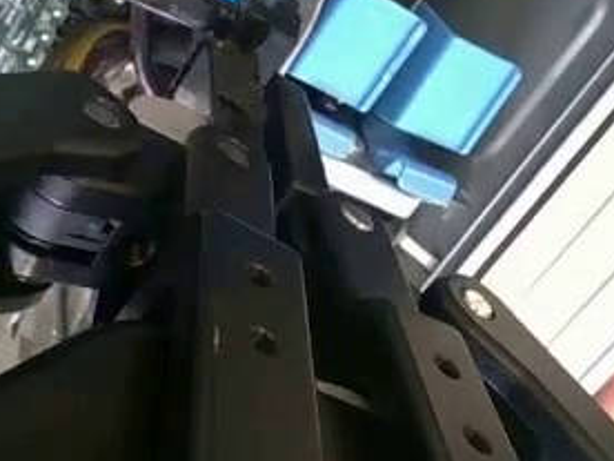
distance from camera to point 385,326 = 3.9 in
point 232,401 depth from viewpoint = 3.0 in
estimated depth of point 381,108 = 8.7 in
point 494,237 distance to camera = 9.1 in
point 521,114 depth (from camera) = 9.3 in
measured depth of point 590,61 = 8.8 in
